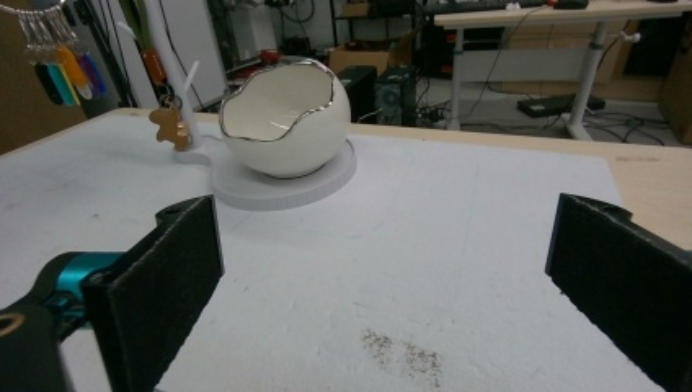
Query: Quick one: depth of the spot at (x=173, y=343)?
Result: about 69 mm
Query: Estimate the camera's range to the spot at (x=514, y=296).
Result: about 241 mm
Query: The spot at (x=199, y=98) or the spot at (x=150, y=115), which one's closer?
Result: the spot at (x=150, y=115)
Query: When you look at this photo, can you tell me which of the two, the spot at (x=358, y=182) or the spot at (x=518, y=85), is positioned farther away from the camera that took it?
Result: the spot at (x=518, y=85)
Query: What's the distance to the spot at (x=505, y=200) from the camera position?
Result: about 332 mm
